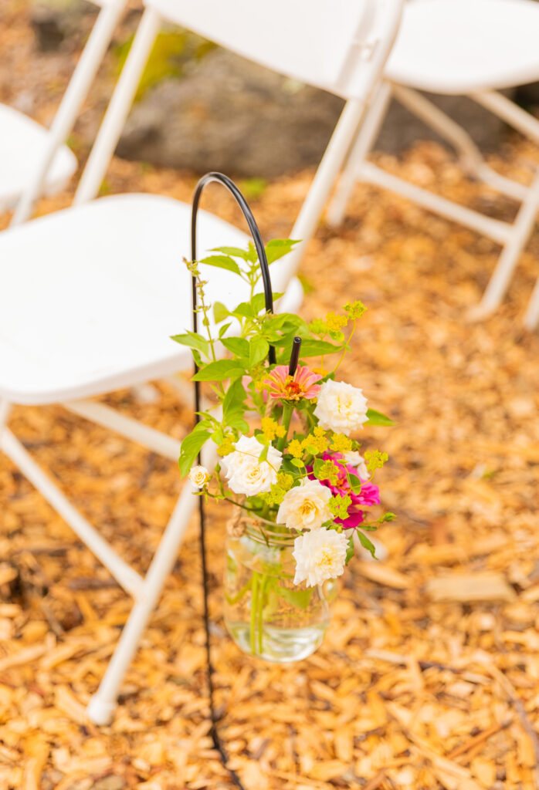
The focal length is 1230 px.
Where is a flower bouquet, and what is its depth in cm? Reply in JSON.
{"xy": [281, 457], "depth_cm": 89.8}
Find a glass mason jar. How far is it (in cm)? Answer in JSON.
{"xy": [272, 595], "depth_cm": 102.1}
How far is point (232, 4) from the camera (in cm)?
121.7
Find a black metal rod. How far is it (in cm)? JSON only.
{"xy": [253, 234], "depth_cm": 92.6}
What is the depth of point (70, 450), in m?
1.518
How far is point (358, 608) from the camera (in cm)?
133.8
